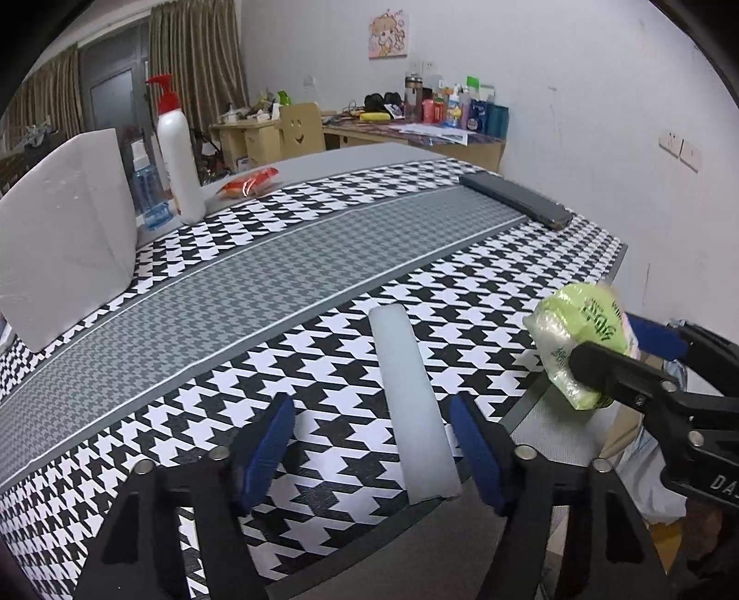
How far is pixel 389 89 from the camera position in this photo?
1.149 m

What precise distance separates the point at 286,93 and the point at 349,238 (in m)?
2.588

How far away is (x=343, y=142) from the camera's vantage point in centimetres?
85.7

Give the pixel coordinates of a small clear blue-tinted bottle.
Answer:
(150, 194)

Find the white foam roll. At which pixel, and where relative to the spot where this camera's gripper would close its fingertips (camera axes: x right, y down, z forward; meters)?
(409, 402), offset (0.017, 0.001, -0.008)

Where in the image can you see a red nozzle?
(168, 101)

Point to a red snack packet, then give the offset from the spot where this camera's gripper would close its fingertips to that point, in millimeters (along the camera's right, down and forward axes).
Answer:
(250, 181), offset (-158, -217, 184)

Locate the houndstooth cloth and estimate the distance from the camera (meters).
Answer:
(324,259), 0.217 meters

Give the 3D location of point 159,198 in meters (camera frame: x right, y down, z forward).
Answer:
(-0.279, -0.163, 0.271)

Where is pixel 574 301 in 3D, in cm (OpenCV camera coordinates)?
(8.6, -0.9, 9.8)

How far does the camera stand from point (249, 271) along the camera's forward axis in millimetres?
208

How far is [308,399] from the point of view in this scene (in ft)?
0.440

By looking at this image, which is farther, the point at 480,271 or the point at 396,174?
the point at 396,174

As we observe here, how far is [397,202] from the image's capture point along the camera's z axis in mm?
300

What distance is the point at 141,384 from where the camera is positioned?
0.131 metres

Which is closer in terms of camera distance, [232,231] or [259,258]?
[259,258]

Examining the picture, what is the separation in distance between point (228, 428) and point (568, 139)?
1.198 meters

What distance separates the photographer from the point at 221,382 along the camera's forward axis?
0.138 metres

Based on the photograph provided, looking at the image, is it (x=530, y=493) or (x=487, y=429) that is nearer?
(x=530, y=493)

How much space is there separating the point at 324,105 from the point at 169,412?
7.217ft

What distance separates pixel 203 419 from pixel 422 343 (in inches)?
5.00

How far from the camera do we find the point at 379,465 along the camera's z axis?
11.1cm
